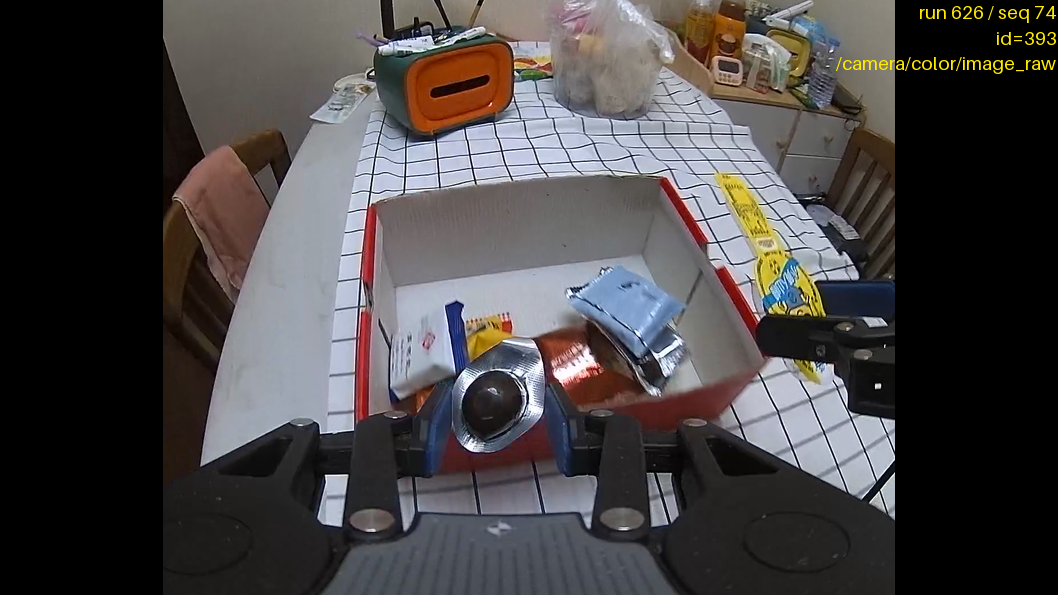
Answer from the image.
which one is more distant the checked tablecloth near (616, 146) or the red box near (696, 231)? the checked tablecloth
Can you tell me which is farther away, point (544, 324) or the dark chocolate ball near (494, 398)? point (544, 324)
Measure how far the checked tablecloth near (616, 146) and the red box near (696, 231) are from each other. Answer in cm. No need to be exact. 33 cm
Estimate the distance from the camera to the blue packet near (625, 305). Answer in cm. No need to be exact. 33 cm
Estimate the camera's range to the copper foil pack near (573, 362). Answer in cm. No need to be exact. 32 cm
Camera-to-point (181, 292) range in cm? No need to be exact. 46 cm
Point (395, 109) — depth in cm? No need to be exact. 59 cm
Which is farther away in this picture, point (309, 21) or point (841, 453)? point (309, 21)
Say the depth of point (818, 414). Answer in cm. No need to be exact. 35 cm
